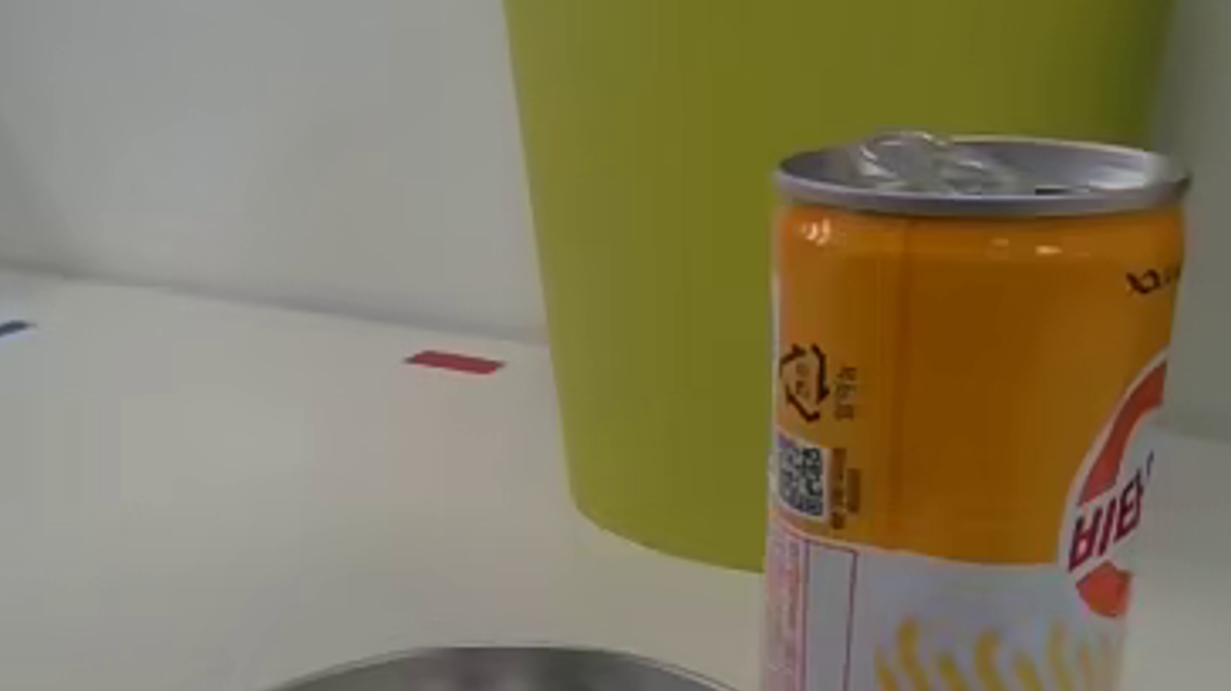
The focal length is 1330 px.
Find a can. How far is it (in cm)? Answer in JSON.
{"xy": [969, 392], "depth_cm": 15.9}
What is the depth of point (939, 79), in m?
0.302
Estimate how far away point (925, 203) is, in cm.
15.6
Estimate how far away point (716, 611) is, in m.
0.345
